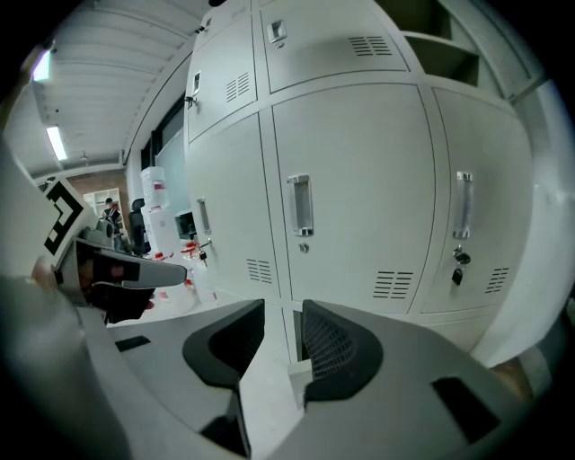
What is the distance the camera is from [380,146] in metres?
0.162

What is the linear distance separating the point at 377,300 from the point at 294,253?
19.5 centimetres

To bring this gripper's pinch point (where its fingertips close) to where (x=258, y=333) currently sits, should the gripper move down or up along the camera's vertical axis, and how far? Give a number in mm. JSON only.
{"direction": "down", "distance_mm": 20}

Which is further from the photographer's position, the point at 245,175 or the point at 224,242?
the point at 224,242

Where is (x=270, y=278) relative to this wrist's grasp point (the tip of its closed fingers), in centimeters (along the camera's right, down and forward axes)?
(-2.5, 5.3, 20.7)

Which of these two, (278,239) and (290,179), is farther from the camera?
(278,239)

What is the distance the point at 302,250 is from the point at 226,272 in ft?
0.835

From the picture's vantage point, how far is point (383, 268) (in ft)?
0.674

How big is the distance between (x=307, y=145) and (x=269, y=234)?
185 millimetres

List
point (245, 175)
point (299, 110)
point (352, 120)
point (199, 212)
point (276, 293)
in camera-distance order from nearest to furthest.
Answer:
point (352, 120)
point (299, 110)
point (245, 175)
point (276, 293)
point (199, 212)

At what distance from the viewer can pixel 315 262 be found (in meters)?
0.256

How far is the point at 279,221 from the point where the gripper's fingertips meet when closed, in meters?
0.176

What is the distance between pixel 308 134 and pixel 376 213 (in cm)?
17.4

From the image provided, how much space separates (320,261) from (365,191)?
147 millimetres

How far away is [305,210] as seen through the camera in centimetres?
23.9

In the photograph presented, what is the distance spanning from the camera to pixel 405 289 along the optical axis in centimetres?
19.4

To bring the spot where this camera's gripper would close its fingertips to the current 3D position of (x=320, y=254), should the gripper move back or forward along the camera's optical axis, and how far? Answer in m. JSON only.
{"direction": "forward", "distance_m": 0.142}

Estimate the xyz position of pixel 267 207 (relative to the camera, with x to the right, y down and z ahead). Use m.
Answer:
(-0.034, -0.053, 0.268)

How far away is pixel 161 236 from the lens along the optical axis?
1.082 metres

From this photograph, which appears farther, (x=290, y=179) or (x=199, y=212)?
(x=199, y=212)

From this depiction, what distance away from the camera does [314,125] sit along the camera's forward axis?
192 mm

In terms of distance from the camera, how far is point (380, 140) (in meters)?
0.158

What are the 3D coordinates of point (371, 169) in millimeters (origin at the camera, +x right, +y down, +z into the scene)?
(135, -99, 177)

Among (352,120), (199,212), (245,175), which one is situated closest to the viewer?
(352,120)

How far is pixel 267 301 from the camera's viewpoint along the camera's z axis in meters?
0.343

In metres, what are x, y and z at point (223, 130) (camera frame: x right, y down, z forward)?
(-0.147, -0.249, 0.266)

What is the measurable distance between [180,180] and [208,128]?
77.00 inches
